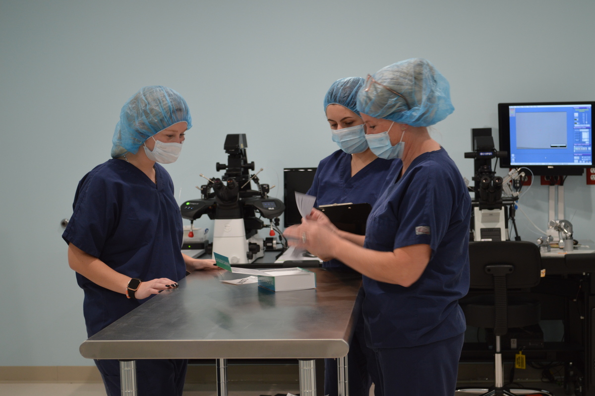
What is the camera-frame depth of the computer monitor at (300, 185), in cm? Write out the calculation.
Opposite edges: (299, 167), (299, 223)
Real size across the line of sight ≈ 37.0 cm
Apparent size = 223 - 167 = 56 px
Focal length ≈ 490 px
Depth = focal length × real size / apparent size = 490 × 37.0 / 56 = 323.8 cm
